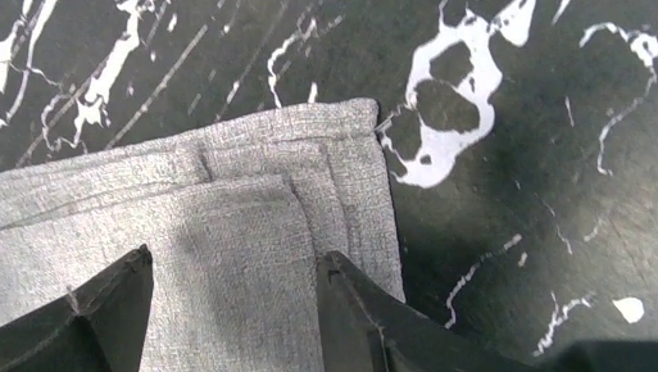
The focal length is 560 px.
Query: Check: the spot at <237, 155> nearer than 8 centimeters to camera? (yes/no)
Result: no
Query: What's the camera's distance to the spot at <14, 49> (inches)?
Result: It's roughly 7.4 inches from the lens.
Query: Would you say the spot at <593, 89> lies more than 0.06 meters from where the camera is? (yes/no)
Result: yes
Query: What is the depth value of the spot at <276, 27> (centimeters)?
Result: The camera is 15.6 centimeters from the spot at <276, 27>.
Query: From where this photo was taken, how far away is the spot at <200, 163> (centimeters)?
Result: 16.5 centimeters, roughly.
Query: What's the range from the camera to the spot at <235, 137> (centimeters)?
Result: It's 16.0 centimeters away.
